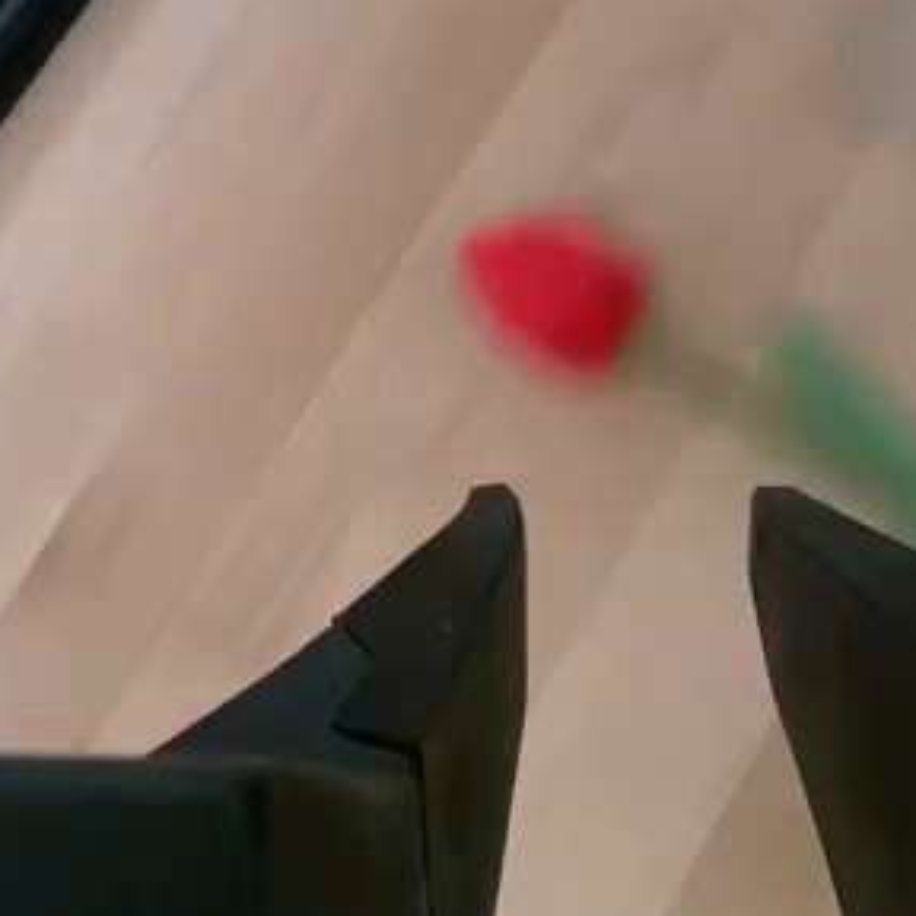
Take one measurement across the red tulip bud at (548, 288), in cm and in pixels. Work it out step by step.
Actual size ≈ 3.8 cm
Opposite edges: (510, 343), (594, 223)
Size in pixels = √((594 - 510)² + (343 - 223)²) = 146 px
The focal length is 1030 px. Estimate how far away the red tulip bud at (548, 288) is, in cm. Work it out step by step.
Depth = focal length × actual size / size in pixels = 1030 × 3.8 / 146 = 26.8 cm
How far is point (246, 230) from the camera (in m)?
0.298
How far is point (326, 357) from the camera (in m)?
0.278
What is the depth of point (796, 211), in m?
0.252
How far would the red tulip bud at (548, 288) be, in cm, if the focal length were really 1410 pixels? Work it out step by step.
Depth = focal length × actual size / size in pixels = 1410 × 3.8 / 146 = 36.7 cm
